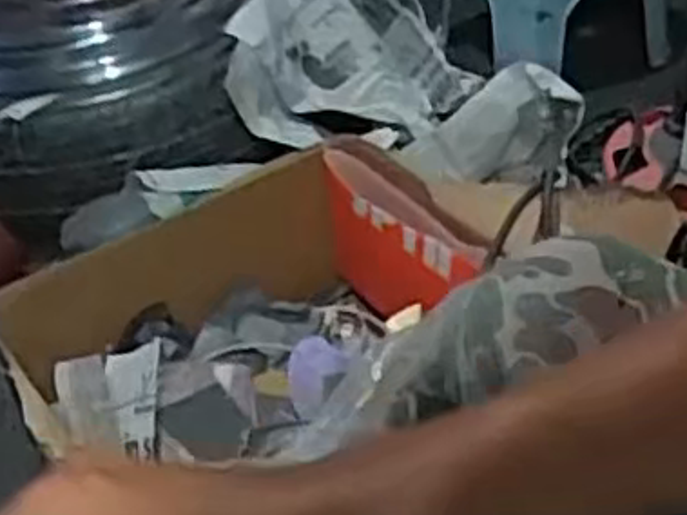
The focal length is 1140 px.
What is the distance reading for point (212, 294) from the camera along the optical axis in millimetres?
1044

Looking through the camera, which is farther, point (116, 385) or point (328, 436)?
point (116, 385)

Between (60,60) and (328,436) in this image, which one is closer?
(328,436)

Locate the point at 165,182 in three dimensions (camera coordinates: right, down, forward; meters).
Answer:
(-0.171, -0.073, 1.125)

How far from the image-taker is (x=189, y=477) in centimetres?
33.0

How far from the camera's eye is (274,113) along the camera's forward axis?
1.245 meters

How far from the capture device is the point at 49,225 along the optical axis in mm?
1207

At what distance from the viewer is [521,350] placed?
1.370ft

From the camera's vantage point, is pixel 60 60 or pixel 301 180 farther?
pixel 60 60

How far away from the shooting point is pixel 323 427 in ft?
2.509

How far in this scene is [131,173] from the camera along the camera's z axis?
45.70 inches

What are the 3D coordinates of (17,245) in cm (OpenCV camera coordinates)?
(-33.0, -1.2, 119.3)

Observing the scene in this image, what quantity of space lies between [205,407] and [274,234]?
200 mm

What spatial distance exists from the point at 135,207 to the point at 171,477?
0.753 meters

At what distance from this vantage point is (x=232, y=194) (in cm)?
98.9

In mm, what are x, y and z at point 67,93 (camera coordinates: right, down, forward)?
(-280, -168, 1191)

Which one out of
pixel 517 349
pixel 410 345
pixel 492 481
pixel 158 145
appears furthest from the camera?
pixel 158 145

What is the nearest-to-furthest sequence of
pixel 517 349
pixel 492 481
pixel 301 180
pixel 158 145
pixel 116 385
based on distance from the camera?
pixel 492 481 → pixel 517 349 → pixel 116 385 → pixel 301 180 → pixel 158 145

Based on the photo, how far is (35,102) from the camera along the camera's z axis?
1179mm

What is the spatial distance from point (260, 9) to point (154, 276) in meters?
0.407

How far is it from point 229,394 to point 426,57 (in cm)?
51.9

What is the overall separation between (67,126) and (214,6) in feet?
0.688

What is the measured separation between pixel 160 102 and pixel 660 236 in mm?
582
